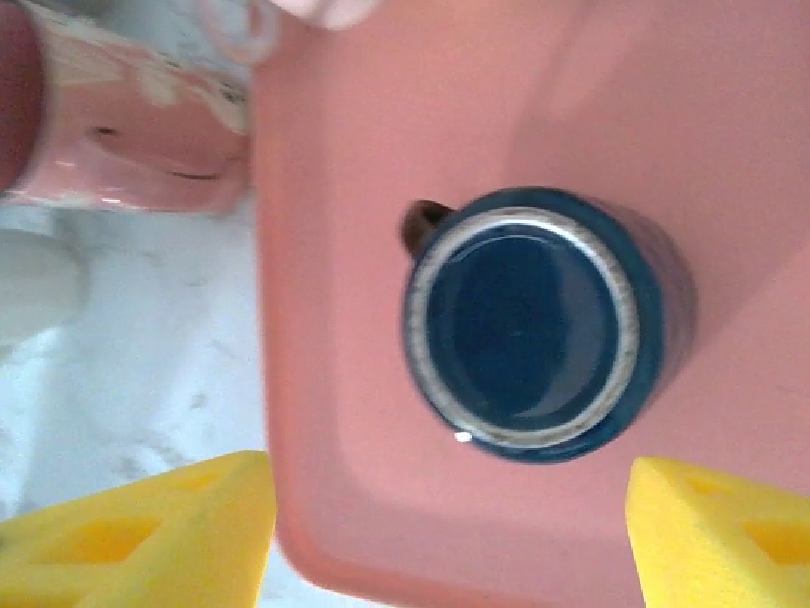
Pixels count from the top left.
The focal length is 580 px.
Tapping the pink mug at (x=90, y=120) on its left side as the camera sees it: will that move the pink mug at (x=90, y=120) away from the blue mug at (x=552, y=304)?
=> No
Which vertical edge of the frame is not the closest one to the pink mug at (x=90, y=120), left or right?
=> Right
